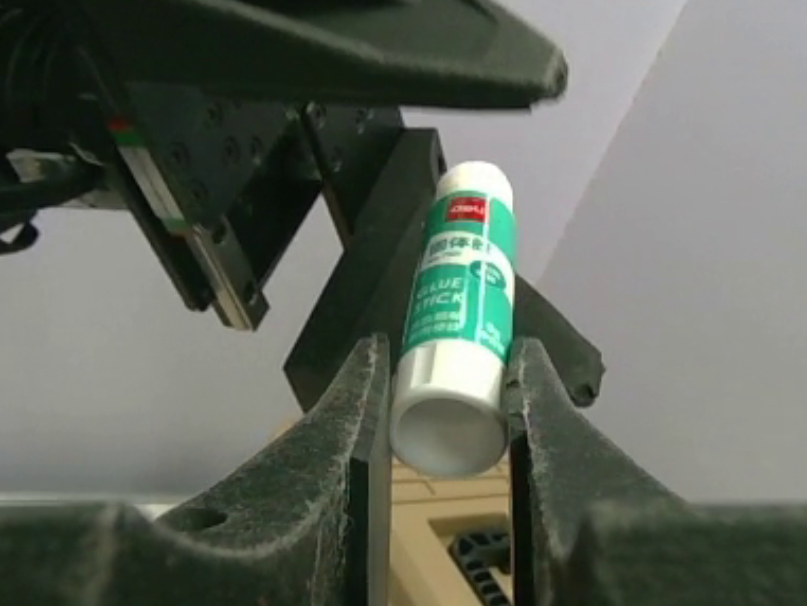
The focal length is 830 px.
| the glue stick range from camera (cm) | 12.4 |
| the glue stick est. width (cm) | 1.8 |
